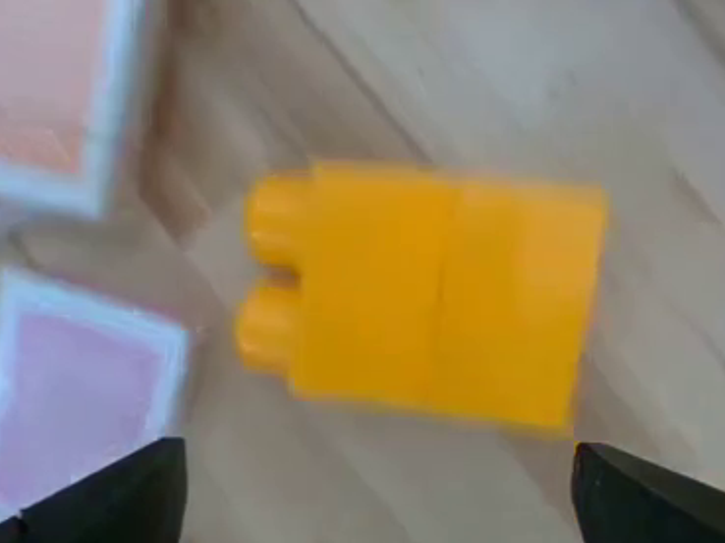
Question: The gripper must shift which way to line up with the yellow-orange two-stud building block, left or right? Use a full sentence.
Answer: Relative to the gripper, the yellow-orange two-stud building block is on the right.

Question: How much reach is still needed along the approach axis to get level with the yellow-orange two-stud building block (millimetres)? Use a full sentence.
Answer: The along-axis distance from the fingertips to the yellow-orange two-stud building block works out to 67 mm.

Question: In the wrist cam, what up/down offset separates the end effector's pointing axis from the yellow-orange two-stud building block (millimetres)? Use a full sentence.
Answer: The up/down move of the end effector in its own frame that lines it up with the yellow-orange two-stud building block is 6 mm up.

